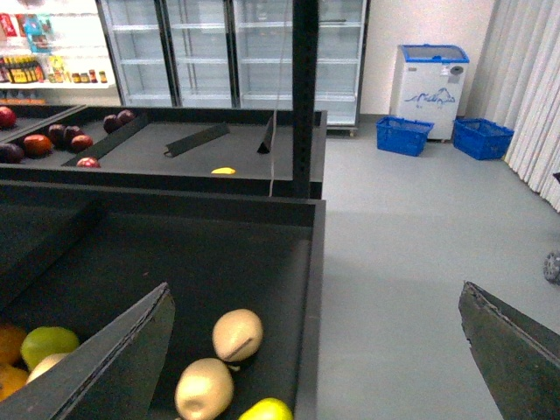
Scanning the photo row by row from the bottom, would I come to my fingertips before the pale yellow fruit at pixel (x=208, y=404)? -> No.
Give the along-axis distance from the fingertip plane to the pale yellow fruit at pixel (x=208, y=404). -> 18.8 centimetres.
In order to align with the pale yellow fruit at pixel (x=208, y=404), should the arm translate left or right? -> Left.
